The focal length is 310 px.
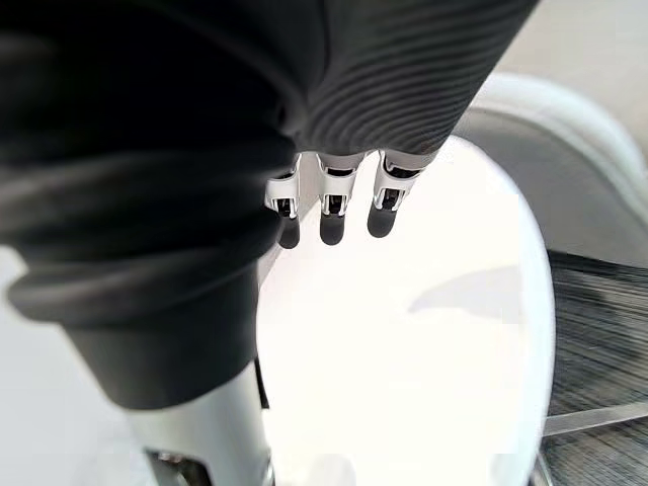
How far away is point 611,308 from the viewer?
1.854 ft

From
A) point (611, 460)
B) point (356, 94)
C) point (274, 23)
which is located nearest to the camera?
point (274, 23)

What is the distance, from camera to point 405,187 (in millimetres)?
138

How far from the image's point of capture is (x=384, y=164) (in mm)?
123

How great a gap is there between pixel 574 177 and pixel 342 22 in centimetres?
38.3

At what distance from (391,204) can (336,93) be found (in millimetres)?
92

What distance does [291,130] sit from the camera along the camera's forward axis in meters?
0.060

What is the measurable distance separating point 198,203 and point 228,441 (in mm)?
54

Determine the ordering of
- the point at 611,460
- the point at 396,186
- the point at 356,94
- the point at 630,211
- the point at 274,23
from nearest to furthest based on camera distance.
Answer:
the point at 274,23 < the point at 356,94 < the point at 396,186 < the point at 630,211 < the point at 611,460

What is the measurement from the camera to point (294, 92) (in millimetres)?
52

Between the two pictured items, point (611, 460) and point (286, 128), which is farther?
point (611, 460)

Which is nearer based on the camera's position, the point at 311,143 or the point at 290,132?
the point at 290,132

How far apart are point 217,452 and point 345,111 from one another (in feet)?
0.266

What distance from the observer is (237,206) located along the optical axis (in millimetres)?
56

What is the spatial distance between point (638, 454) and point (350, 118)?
71.2cm

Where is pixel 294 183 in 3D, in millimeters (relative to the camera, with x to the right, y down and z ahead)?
(-9, -33, 138)

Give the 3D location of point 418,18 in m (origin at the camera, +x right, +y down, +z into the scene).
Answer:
(0.017, -0.040, 0.051)

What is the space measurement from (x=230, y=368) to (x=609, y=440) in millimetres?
720

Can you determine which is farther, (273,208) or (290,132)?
(273,208)

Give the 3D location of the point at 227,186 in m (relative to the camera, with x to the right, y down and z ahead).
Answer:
(-0.015, -0.012, 0.052)

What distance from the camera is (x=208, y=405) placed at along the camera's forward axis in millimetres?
64

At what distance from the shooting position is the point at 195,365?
6.0 cm

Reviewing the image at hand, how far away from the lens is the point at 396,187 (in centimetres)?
13.7
